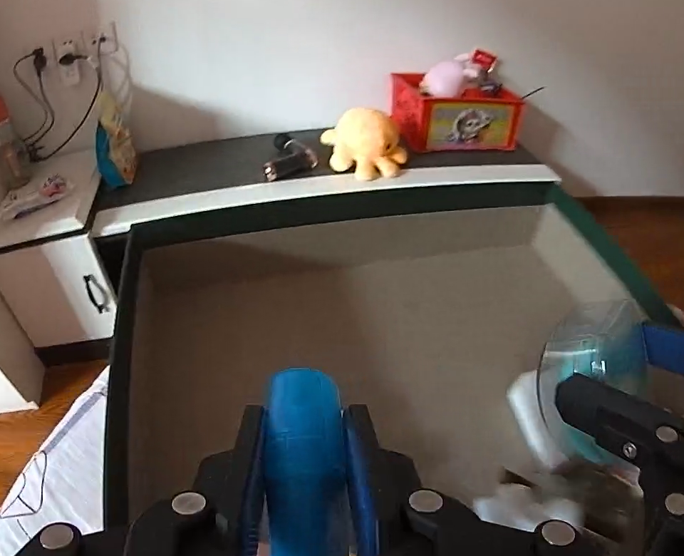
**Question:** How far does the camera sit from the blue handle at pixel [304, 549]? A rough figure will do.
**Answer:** 9 centimetres, roughly.

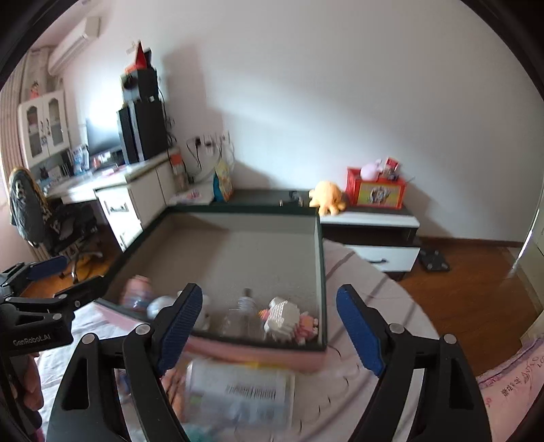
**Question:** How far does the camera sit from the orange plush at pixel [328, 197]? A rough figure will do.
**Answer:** 101 centimetres, roughly.

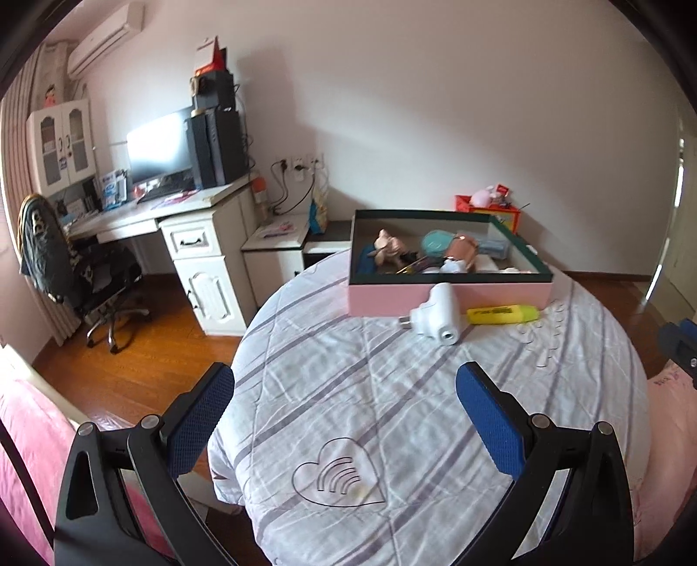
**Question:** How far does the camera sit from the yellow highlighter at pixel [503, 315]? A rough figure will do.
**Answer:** 29 centimetres, roughly.

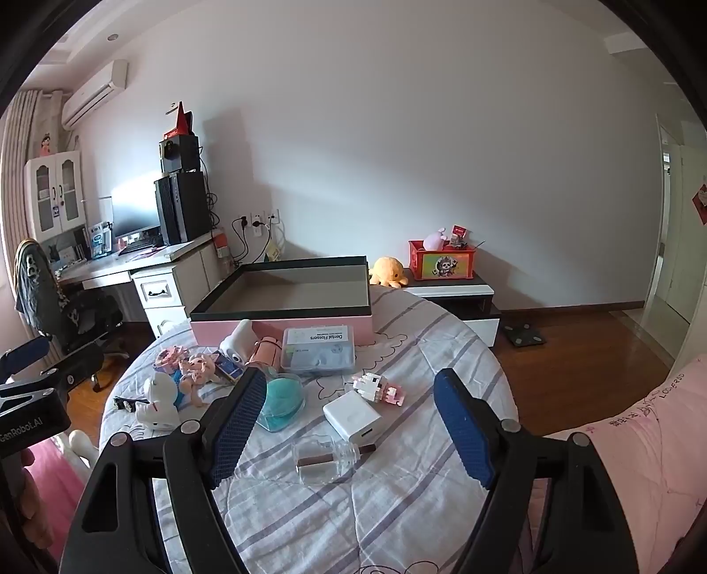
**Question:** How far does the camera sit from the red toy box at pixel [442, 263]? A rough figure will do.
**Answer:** 133 centimetres, roughly.

